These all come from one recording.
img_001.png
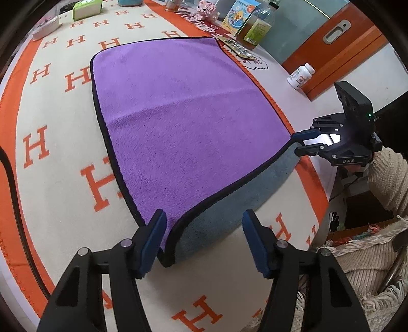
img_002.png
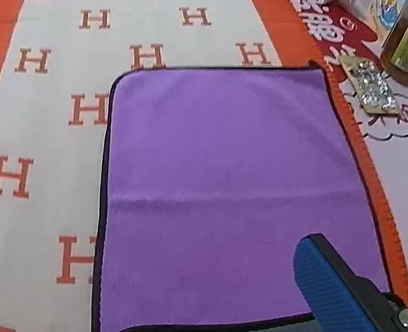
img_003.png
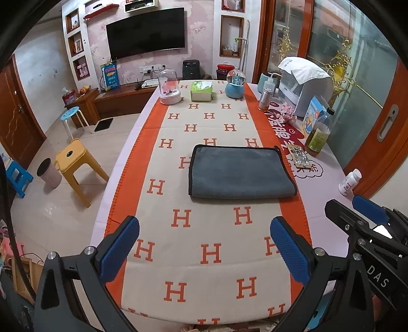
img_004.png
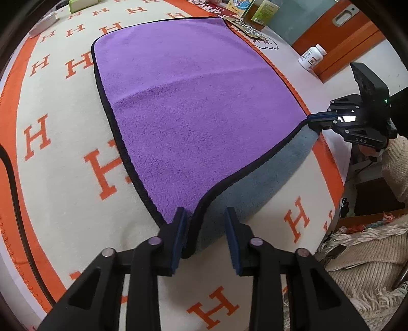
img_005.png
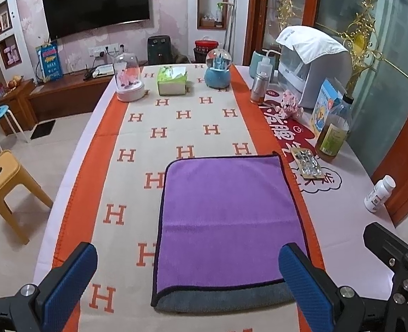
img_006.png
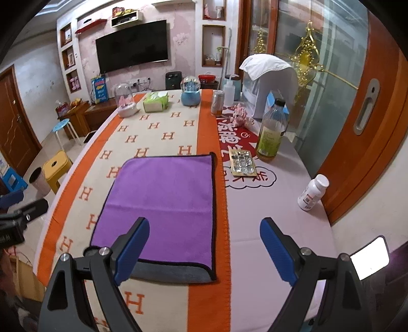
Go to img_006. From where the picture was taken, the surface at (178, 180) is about 409 mm away.
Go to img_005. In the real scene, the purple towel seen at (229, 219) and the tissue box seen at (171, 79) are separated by 535 mm, point to point.
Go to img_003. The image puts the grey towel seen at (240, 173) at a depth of 429 mm.
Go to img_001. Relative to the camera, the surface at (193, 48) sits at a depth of 244 mm.
